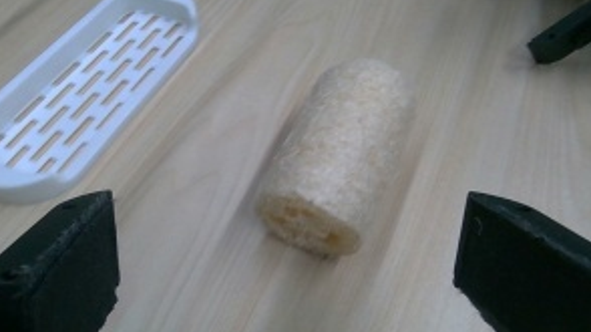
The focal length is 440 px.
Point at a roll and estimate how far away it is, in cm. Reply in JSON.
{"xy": [340, 157], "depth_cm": 16.7}
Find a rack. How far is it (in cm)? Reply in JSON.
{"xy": [77, 93], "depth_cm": 25.1}
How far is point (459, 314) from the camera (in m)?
0.180
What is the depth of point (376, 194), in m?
0.173
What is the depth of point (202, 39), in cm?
27.6
